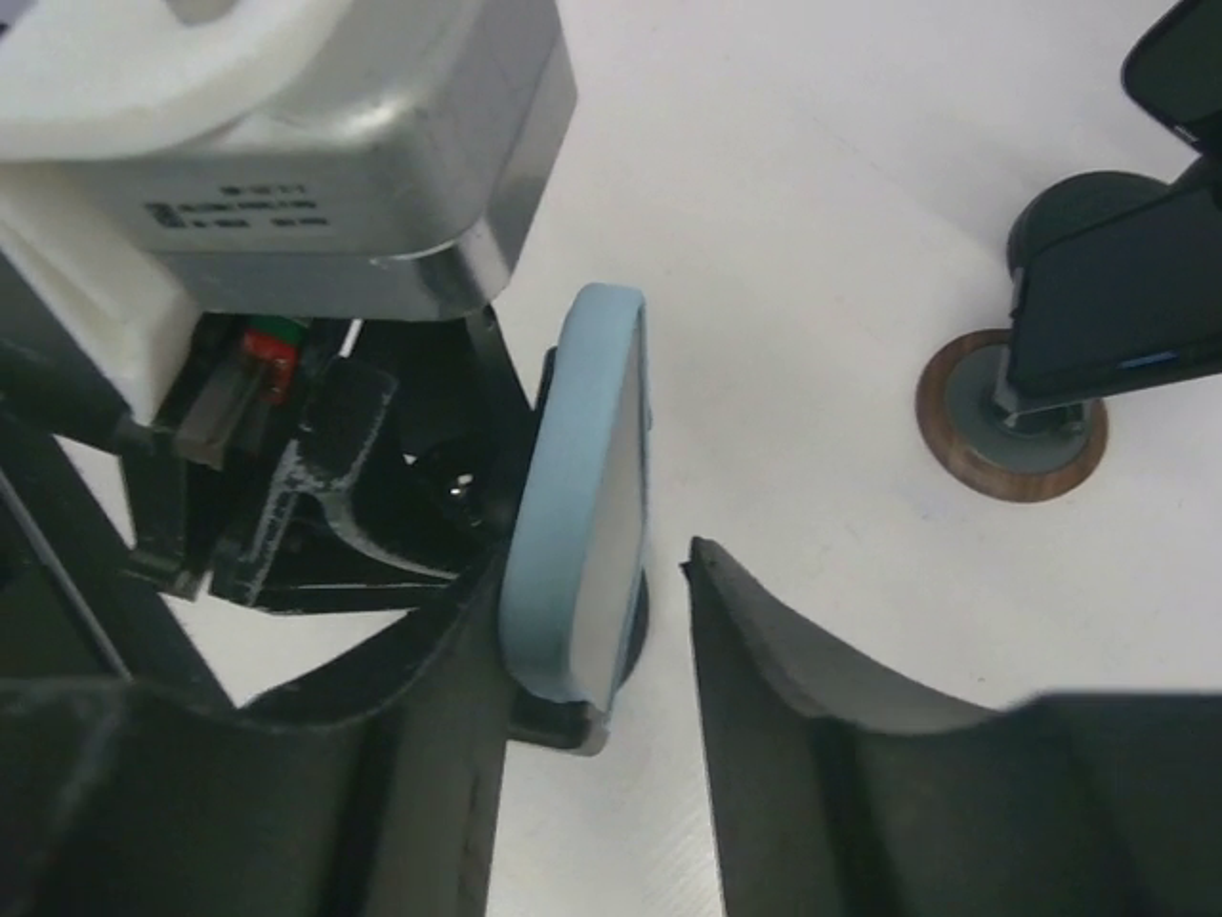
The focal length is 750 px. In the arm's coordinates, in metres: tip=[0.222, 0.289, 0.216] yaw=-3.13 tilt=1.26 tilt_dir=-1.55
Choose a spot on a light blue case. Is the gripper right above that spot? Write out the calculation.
Light blue case: pixel (583, 516)
Where the gripper would land: (606, 556)
Error right in the picture: about -0.002 m
Error up in the picture: about -0.003 m
Picture right, in the arm's axes = (cos(yaw), sin(yaw)) = (cos(-3.13), sin(-3.13)) = (-1.000, -0.012)
Picture up, in the arm's axes = (-sin(yaw), cos(yaw)) = (0.012, -1.000)
Move = error right * picture right + error up * picture up = -0.002 * (-1.000, -0.012) + (-0.003) * (0.012, -1.000) = (0.002, 0.003) m
Goal = tip + move = (0.222, 0.289) + (0.002, 0.003) = (0.224, 0.292) m
Length of the move = sqrt(0.002^2 + 0.003^2) = 0.004 m
Lined up (within 0.02 m)? 0.004 < 0.02, so yes
